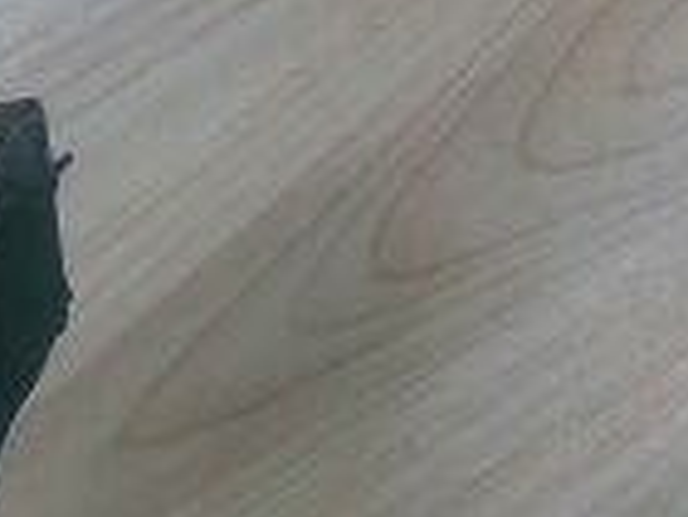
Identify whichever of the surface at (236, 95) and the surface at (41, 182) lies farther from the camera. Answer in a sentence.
Comparing the surface at (41, 182) and the surface at (236, 95), the more distant object is the surface at (236, 95).
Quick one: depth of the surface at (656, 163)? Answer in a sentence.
From the viewpoint of this photo, the surface at (656, 163) is 173mm away.
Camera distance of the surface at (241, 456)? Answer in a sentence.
The camera sees the surface at (241, 456) at a depth of 167mm.
